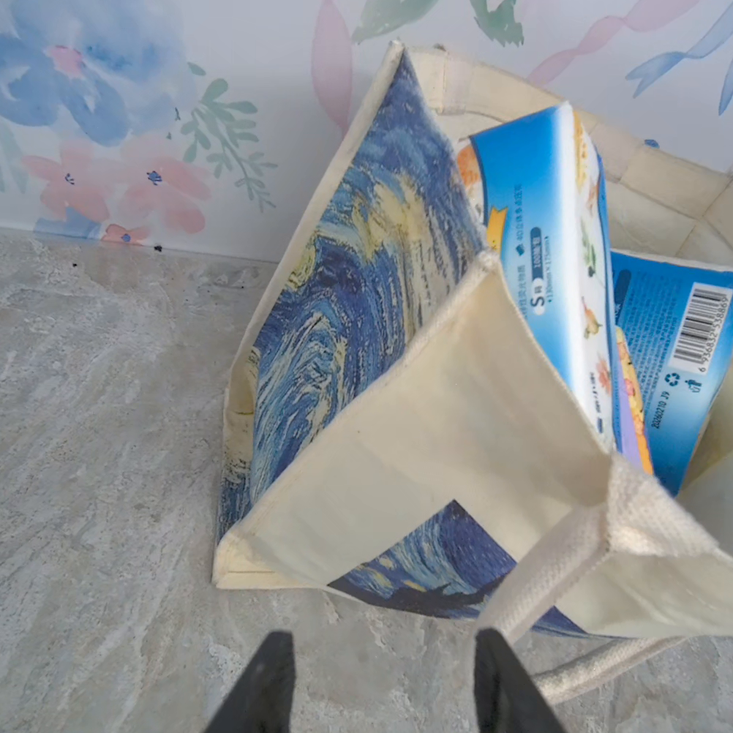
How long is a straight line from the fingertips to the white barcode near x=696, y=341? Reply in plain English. Measured at the fingertips, my distance to the white barcode near x=696, y=341 is 27.3 cm.
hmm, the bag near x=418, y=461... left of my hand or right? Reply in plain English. For alignment with the bag near x=418, y=461, the direction of travel is right.
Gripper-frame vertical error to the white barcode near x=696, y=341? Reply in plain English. The TCP, moving up or down in the end effector's frame to center on the white barcode near x=696, y=341, needs to go 2.8 cm down.
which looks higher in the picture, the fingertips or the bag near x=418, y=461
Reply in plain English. In the picture, the bag near x=418, y=461 appears higher than the fingertips.
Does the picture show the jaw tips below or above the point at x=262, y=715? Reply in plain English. In the picture, the jaw tips are above the point at x=262, y=715.
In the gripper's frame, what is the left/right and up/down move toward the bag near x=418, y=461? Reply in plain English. The in-plane displacement from the gripper axis to the bag near x=418, y=461 amounts to 1.2 cm right and 2.4 cm down.
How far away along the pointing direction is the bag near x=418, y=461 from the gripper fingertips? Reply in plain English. The approach-axis offset between the TCP and the bag near x=418, y=461 is 8.8 cm.
